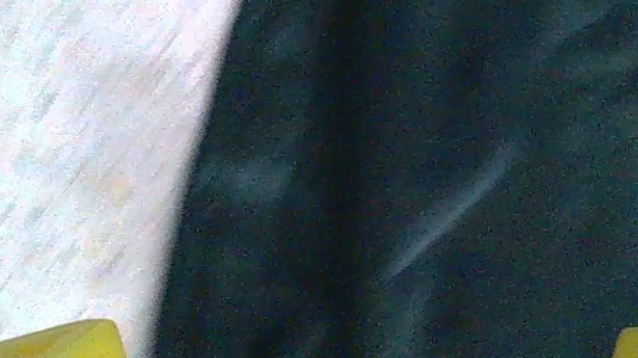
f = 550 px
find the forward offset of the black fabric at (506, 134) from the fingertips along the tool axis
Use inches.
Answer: 5.1 inches
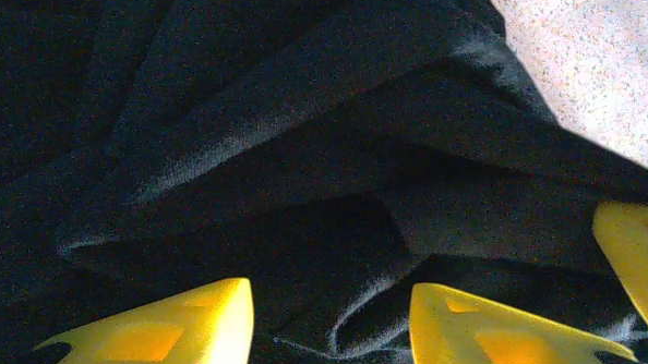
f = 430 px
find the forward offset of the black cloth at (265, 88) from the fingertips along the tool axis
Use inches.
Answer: 1.0 inches
